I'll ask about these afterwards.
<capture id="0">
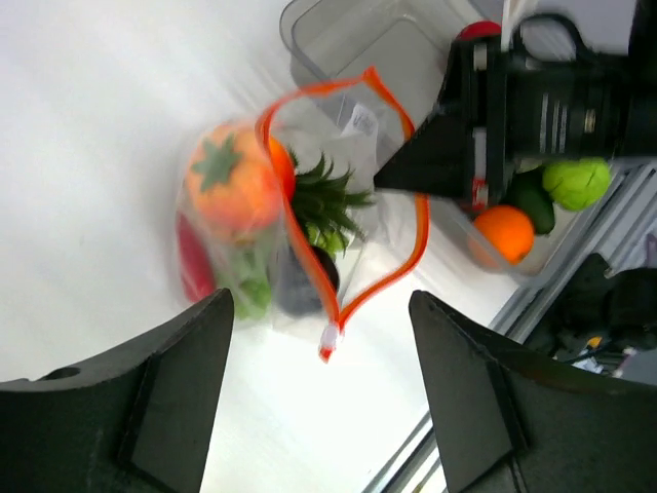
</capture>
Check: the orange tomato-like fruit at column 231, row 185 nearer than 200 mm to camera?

No.

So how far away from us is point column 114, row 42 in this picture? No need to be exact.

447 mm.

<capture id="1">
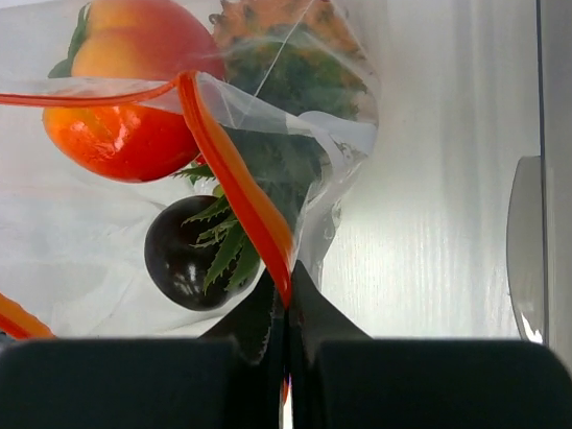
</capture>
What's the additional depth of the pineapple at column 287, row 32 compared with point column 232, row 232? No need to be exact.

77 mm.

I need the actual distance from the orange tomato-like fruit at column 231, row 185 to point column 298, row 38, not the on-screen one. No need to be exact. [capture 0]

247 mm.

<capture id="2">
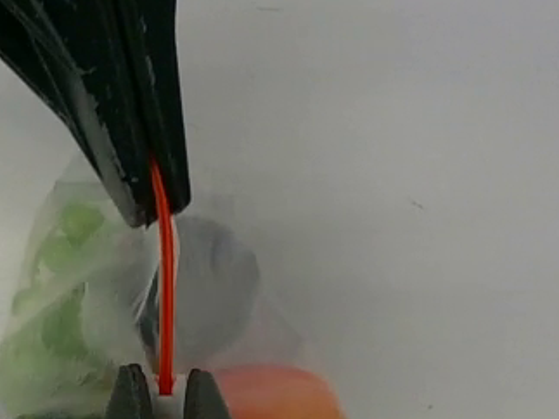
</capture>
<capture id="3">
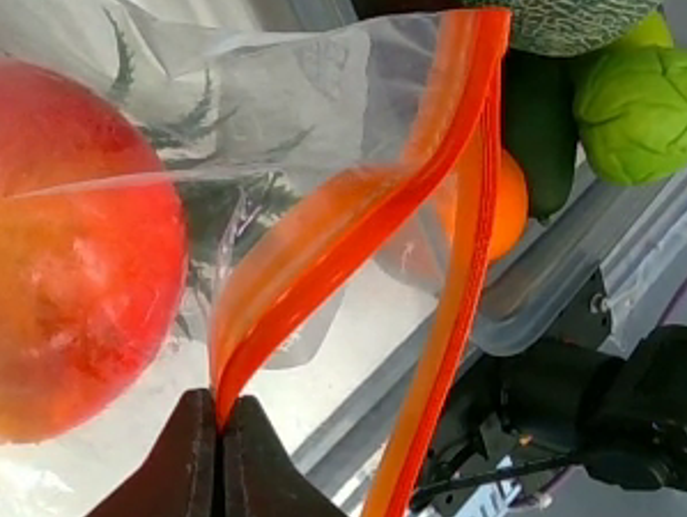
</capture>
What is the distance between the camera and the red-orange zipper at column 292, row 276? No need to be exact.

144 mm.

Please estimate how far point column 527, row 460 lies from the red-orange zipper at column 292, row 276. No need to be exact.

483 mm.

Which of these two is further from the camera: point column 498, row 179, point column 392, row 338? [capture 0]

Point column 392, row 338.

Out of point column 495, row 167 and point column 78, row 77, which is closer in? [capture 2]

Point column 78, row 77.

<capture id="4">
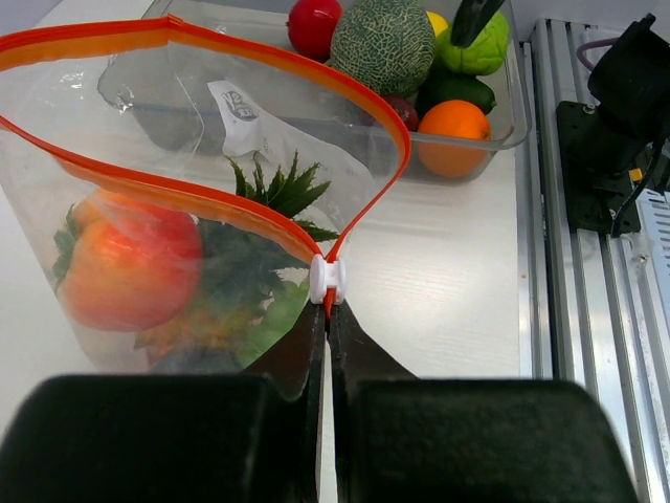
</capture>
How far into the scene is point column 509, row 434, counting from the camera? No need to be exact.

31 mm.

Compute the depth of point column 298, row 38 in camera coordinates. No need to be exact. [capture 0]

434 mm.

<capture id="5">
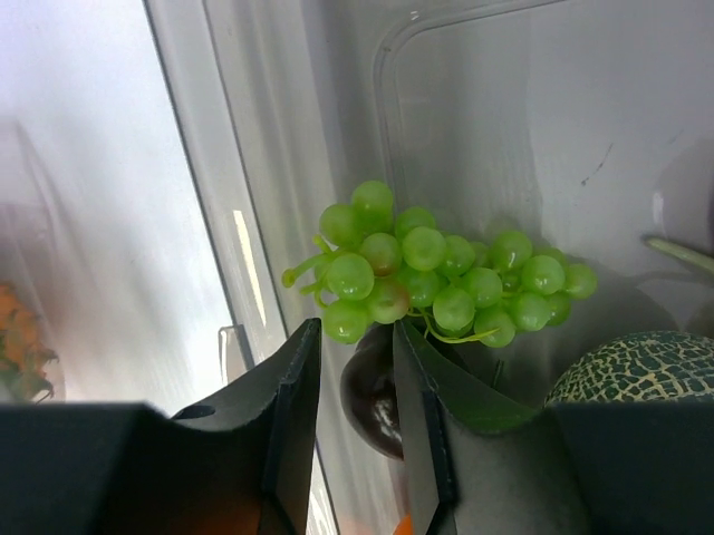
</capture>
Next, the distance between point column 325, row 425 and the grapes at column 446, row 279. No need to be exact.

137 mm.

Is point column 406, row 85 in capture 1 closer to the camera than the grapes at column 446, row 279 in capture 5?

No.

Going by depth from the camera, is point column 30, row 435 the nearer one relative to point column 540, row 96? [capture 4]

Yes.

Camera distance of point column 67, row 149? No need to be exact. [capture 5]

229 mm.

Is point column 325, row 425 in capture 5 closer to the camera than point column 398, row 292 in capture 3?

Yes.

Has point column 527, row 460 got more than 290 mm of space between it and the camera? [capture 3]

Yes.

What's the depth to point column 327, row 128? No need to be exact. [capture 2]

441 mm.

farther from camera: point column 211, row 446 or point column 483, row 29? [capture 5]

Point column 483, row 29.

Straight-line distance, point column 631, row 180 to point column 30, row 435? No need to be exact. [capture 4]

560 mm.

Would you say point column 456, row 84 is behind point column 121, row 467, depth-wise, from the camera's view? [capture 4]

Yes.

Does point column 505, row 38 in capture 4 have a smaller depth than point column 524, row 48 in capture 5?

No.

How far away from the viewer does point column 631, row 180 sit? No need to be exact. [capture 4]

453 mm.

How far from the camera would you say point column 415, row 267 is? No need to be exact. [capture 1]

296 mm.

